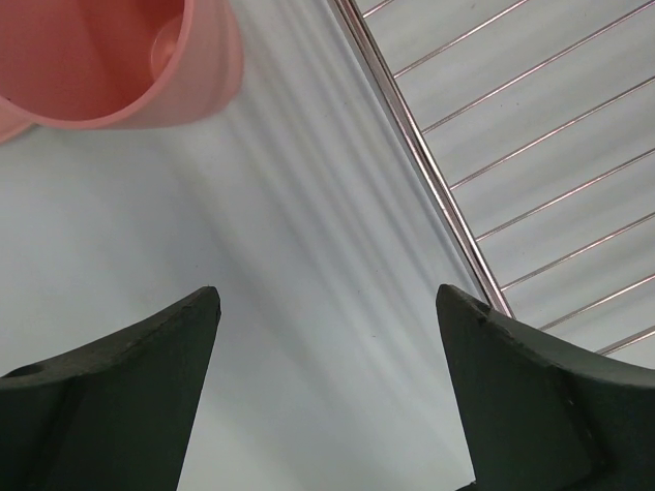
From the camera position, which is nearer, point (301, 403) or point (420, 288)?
point (420, 288)

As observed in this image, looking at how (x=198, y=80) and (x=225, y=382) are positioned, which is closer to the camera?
(x=198, y=80)

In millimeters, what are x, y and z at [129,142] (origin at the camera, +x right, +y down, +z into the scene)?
(-111, -58, 226)

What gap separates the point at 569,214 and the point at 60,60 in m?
0.252

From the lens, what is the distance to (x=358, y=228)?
0.756 feet

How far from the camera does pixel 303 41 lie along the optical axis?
0.688 ft

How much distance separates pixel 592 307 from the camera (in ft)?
0.764

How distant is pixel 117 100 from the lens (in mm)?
178

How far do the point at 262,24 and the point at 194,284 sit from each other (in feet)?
0.492

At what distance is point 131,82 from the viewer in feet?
0.649

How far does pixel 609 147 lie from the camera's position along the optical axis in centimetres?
21.1

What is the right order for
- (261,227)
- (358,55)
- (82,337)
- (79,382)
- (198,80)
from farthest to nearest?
(82,337) > (261,227) > (358,55) > (198,80) > (79,382)

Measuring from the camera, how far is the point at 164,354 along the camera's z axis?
0.102 meters

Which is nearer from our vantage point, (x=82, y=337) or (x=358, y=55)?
(x=358, y=55)

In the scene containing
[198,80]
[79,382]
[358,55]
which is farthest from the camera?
[358,55]

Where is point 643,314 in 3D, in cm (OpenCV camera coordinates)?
(18.4, 4.0, 23.1)

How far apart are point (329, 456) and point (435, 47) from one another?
0.839ft

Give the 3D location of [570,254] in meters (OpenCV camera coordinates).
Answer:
(0.138, 0.005, 0.226)

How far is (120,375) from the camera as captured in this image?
8.2 centimetres

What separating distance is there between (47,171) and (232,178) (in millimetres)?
108

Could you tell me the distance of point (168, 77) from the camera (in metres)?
0.117

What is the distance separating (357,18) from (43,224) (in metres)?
0.214

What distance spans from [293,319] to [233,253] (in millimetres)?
54
